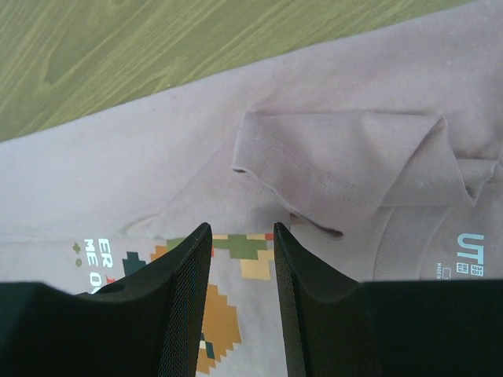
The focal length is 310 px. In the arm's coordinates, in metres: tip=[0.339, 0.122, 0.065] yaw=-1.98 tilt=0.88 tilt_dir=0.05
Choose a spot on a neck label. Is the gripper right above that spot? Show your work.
Neck label: pixel (471, 247)
Where the gripper would land: (280, 214)
Gap right in the image ≈ 0.099 m
Gap up in the image ≈ -0.010 m
Image right, in the arm's axes = (cos(yaw), sin(yaw)) = (cos(-1.98), sin(-1.98)) = (-0.398, -0.917)
Image up, in the arm's axes = (-sin(yaw), cos(yaw)) = (0.917, -0.398)
Move = gap right × image right + gap up × image up = 0.099 × (-0.398, -0.917) + (-0.010) × (0.917, -0.398) = (-0.049, -0.087) m
Goal = tip + move = (0.339, 0.122) + (-0.049, -0.087) = (0.290, 0.035) m
Length of the move = √((-0.049)² + (-0.087)²) = 0.100 m
Lined up (within 0.02 m)? 0.100 ≥ 0.02, so no
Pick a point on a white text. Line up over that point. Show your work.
White text: pixel (90, 257)
Where the gripper would land: (280, 214)
Gap right in the image ≈ -0.189 m
Gap up in the image ≈ -0.055 m
Image right, in the arm's axes = (cos(yaw), sin(yaw)) = (cos(-1.98), sin(-1.98)) = (-0.398, -0.917)
Image up, in the arm's axes = (-sin(yaw), cos(yaw)) = (0.917, -0.398)
Move = gap right × image right + gap up × image up = -0.189 × (-0.398, -0.917) + (-0.055) × (0.917, -0.398) = (0.025, 0.195) m
Goal = tip + move = (0.339, 0.122) + (0.025, 0.195) = (0.364, 0.317) m
Length of the move = √(0.025² + 0.195²) = 0.197 m
Lined up before moving (within 0.02 m)? 0.197 ≥ 0.02, so no
